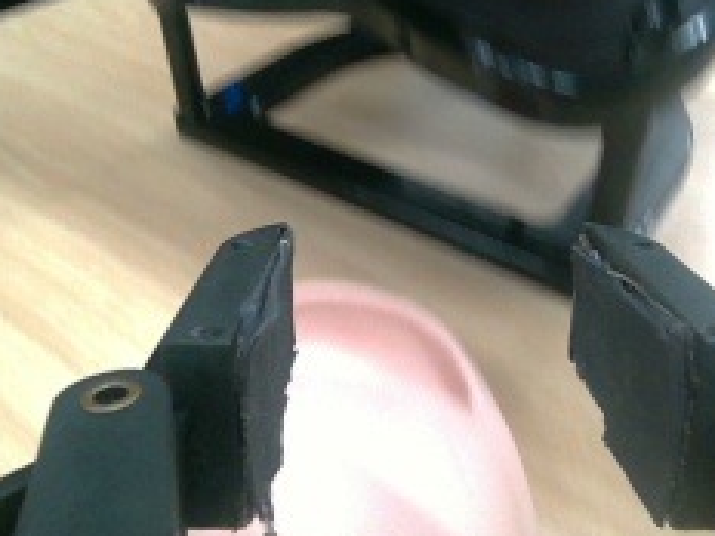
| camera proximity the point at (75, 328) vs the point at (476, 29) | the point at (476, 29) |
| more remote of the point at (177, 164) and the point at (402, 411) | the point at (177, 164) |
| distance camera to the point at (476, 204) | 0.321 meters |
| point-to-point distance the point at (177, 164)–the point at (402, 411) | 0.206 meters |
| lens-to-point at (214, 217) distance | 0.342 meters |
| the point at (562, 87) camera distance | 0.225 meters |
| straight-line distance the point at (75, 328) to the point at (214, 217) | 0.087 meters |
